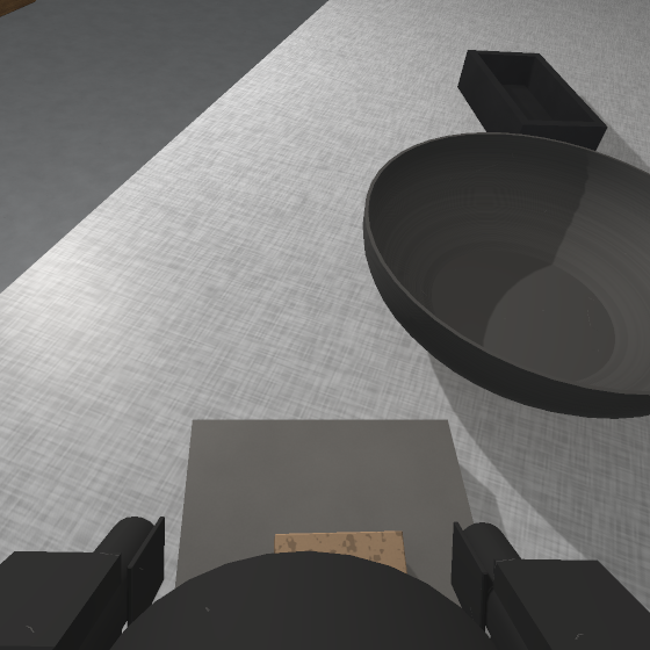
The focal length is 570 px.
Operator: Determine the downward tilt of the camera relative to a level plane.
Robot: approx. 47°
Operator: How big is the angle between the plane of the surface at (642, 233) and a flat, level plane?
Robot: approx. 55°
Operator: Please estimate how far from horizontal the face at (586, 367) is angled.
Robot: approx. 0°
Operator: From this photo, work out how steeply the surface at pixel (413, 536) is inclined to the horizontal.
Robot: approx. 0°
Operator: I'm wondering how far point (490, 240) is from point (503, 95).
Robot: approx. 178 millimeters
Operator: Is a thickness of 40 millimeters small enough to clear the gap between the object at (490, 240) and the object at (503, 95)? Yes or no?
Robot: yes
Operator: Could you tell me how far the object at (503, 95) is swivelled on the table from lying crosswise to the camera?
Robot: approx. 82°
